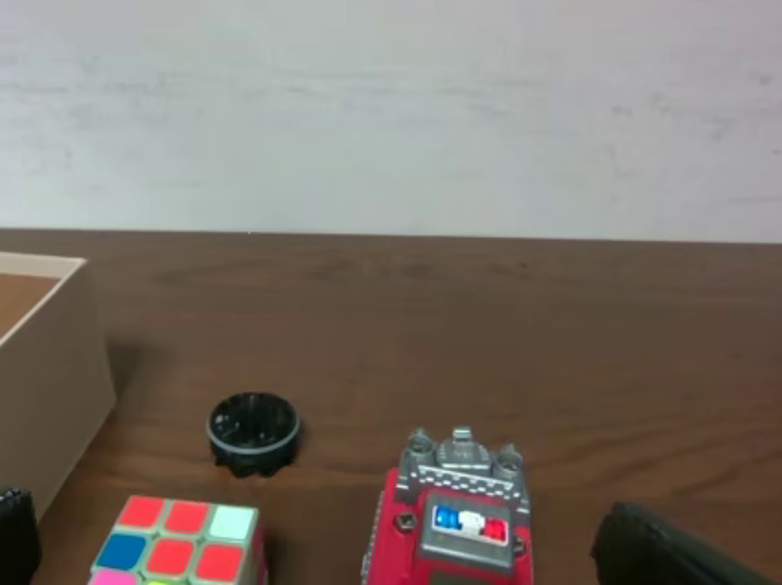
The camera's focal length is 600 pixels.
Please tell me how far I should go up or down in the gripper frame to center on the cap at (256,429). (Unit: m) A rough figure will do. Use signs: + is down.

0.12

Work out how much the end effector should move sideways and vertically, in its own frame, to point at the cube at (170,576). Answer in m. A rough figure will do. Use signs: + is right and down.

-0.05, 0.10

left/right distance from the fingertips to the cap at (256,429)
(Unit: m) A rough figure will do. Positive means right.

-0.03

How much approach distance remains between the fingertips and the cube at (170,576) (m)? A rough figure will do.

0.08

